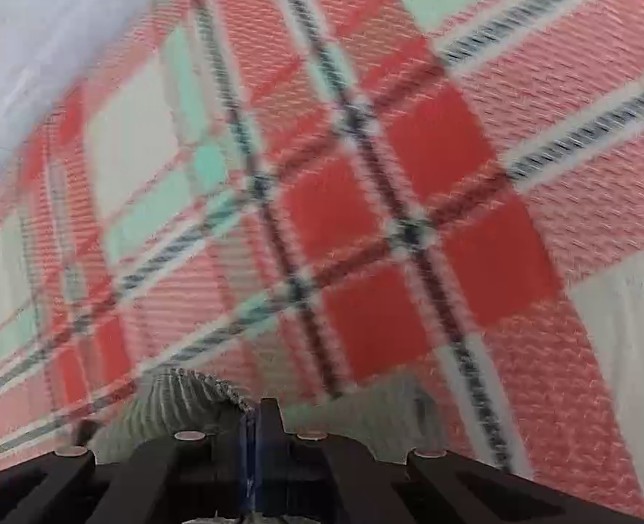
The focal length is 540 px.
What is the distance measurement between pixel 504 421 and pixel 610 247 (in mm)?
61

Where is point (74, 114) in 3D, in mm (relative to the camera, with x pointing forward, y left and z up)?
(325, 160, 99)

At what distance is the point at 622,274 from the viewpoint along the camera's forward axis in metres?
0.14

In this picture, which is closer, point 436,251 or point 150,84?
point 436,251

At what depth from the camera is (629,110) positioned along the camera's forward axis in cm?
14.6

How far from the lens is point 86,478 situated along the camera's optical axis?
75 mm

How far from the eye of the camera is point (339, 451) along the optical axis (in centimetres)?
9.1

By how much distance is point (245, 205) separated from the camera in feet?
0.74

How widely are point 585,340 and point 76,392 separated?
26.3cm

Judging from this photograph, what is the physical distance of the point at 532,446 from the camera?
0.492 feet

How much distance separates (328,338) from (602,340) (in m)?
0.10

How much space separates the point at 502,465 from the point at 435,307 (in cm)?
5.5

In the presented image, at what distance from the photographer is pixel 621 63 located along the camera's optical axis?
148 mm

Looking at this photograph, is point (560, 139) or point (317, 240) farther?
point (317, 240)

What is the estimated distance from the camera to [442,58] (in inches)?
7.25

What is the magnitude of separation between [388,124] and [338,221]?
40mm

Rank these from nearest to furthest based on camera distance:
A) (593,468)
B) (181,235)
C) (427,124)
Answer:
(593,468)
(427,124)
(181,235)

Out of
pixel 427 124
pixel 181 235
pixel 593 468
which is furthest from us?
pixel 181 235

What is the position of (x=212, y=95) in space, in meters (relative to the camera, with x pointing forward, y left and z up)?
(0.248, 0.050, 0.079)

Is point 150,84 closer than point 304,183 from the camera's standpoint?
No

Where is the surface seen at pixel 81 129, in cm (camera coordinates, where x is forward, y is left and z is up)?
(31.5, 14.9, 8.5)

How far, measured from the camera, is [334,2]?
21.4cm

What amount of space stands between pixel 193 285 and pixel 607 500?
0.608 feet
